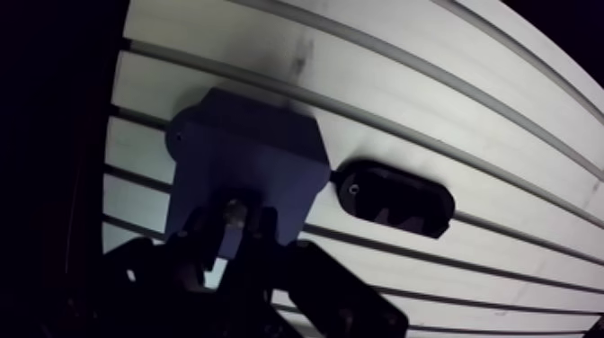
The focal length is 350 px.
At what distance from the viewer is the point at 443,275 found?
315 millimetres

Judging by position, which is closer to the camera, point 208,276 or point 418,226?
point 418,226

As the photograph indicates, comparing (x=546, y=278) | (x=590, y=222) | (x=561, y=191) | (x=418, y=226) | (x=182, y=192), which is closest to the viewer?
(x=182, y=192)

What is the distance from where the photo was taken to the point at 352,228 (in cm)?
27.9

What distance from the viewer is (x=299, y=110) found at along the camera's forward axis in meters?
0.231

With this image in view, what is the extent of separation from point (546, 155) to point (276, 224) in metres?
0.261

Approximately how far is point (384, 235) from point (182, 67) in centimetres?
20.7

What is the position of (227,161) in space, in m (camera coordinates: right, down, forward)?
(-0.034, -0.008, 0.166)

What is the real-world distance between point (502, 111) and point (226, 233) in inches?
9.06

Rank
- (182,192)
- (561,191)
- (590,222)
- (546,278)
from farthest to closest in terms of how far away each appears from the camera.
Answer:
(546,278) > (590,222) > (561,191) > (182,192)

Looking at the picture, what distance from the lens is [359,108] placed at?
23.5cm

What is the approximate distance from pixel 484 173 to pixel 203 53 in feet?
0.779

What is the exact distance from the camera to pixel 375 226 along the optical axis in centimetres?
28.0

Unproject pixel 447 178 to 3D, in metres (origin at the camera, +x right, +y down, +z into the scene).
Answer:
(0.121, 0.000, 0.262)

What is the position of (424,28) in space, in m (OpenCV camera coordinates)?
(0.085, -0.101, 0.206)

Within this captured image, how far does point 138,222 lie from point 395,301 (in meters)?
0.258

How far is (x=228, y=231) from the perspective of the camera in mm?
185

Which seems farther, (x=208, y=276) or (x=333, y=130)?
(x=208, y=276)

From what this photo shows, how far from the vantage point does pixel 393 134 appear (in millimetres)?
244

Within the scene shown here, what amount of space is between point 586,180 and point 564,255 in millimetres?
108

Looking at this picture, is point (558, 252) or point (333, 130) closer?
point (333, 130)

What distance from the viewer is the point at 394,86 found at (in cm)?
22.5

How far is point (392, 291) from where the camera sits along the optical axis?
12.79 inches
